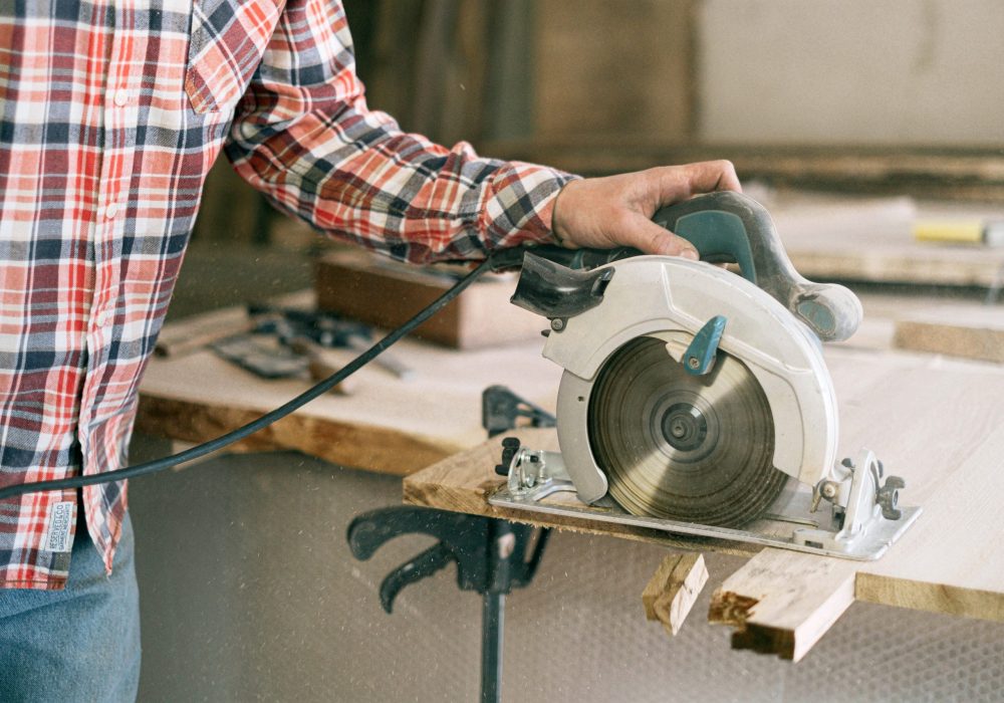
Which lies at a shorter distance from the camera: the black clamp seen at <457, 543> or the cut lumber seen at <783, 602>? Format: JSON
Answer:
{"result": "cut lumber"}
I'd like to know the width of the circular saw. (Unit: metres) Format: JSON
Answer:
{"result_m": 0.23}
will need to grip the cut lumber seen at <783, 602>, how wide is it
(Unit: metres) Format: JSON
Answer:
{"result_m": 0.10}
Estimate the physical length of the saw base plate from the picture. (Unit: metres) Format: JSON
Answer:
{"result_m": 0.30}
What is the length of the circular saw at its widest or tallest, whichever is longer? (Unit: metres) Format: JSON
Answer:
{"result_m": 0.33}
